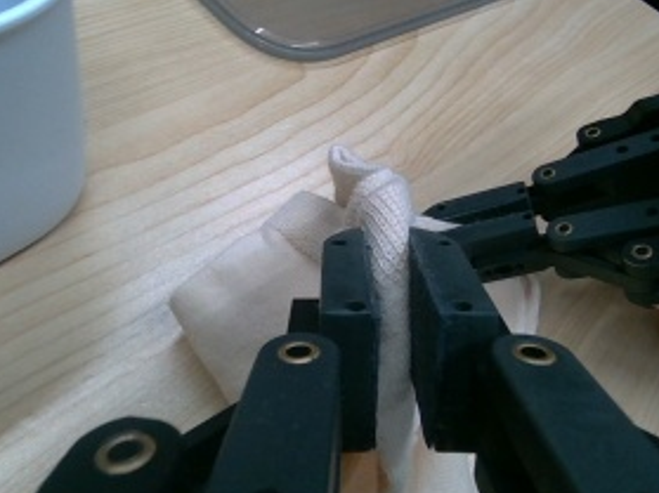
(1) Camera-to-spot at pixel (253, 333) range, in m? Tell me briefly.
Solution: Roughly 0.13 m from the viewpoint.
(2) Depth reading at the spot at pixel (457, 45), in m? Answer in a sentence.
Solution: That's 0.29 m.
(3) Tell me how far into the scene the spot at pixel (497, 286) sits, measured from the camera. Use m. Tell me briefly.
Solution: Depth: 0.18 m.
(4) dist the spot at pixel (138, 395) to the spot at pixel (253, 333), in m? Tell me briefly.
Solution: approx 0.04 m
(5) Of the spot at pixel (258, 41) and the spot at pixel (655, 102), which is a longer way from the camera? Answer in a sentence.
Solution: The spot at pixel (258, 41) is the more distant one.
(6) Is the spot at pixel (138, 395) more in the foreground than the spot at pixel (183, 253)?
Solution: Yes.
